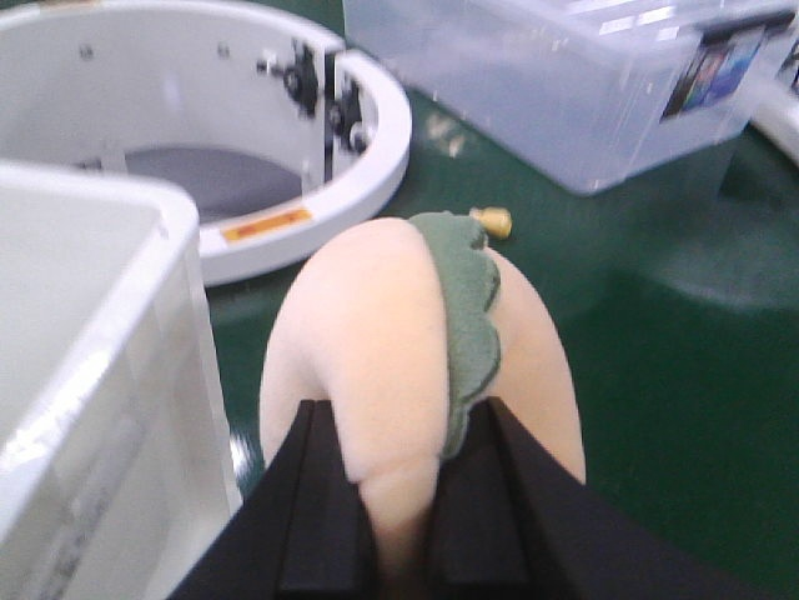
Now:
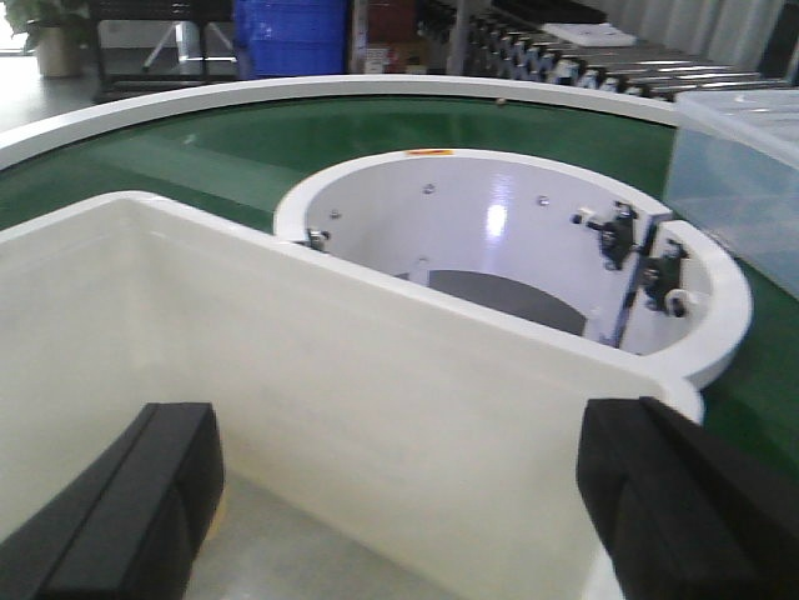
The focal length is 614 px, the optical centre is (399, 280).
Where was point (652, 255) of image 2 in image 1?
[335, 94]
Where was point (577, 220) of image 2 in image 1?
[262, 67]
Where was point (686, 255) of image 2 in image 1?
[358, 87]
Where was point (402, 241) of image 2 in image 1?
[73, 122]
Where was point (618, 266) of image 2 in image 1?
[311, 113]
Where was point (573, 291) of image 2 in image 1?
[279, 147]
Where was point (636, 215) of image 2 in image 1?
[311, 53]
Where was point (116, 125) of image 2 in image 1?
out of view
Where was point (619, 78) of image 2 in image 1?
out of view
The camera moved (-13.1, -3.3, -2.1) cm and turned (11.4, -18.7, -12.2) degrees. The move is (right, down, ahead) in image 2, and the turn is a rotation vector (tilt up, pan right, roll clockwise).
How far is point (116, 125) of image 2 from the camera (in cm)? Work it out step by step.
Match in image 1: out of view, so can't triangulate
Depth ≈ 119.3 cm
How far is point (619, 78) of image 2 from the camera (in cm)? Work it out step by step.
Match in image 1: out of view, so can't triangulate
Depth ≈ 197.7 cm
